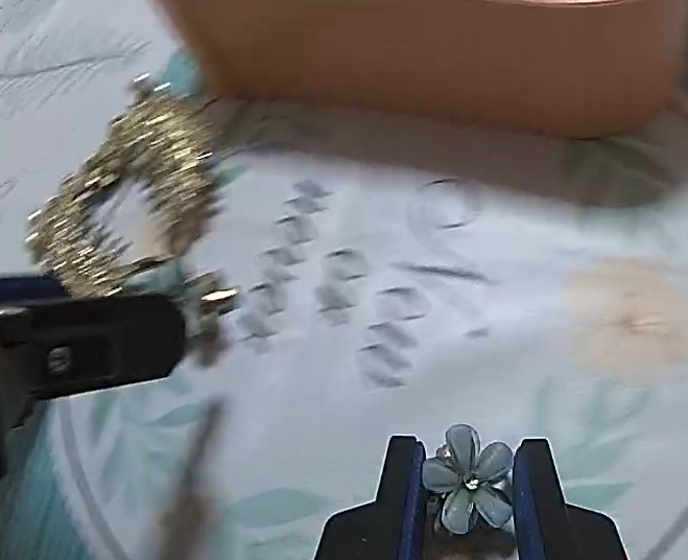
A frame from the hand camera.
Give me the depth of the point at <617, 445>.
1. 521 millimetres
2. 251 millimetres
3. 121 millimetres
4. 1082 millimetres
3
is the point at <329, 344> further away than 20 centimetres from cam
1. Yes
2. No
2
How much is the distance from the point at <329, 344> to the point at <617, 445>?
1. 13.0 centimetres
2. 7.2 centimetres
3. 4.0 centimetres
2
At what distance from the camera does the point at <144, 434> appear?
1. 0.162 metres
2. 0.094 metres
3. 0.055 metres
1
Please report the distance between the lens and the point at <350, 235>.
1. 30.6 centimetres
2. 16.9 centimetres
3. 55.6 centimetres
2
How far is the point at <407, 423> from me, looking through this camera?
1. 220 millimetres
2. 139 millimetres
2
